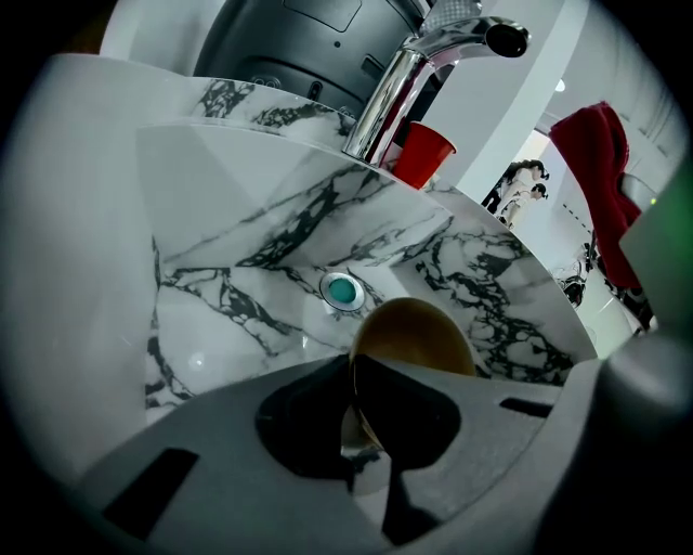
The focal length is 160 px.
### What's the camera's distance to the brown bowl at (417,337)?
About 13.9 centimetres

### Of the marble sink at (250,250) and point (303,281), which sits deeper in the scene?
Point (303,281)

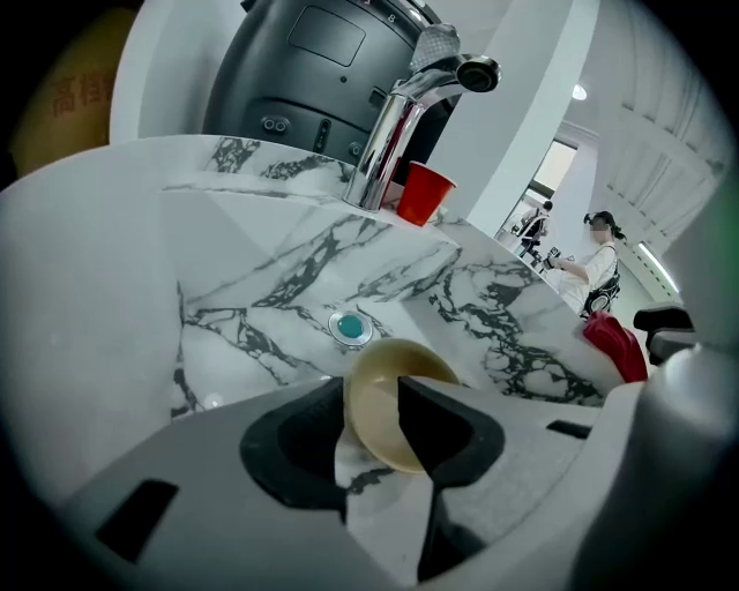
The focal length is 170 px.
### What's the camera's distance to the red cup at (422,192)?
About 20.9 centimetres

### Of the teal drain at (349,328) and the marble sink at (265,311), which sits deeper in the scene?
The teal drain

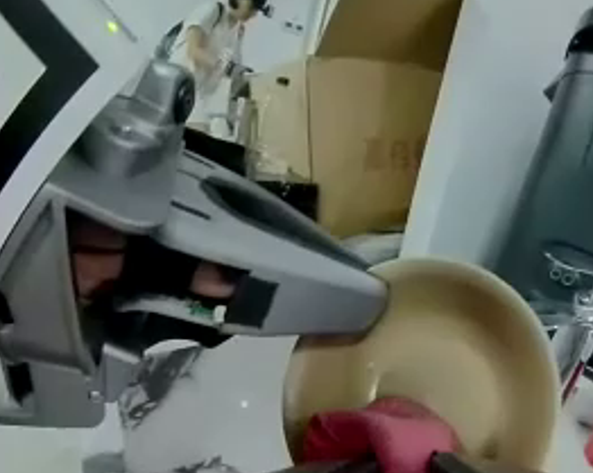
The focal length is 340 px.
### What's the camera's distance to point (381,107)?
About 84.3 centimetres

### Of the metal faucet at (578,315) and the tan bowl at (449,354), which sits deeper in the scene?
The metal faucet

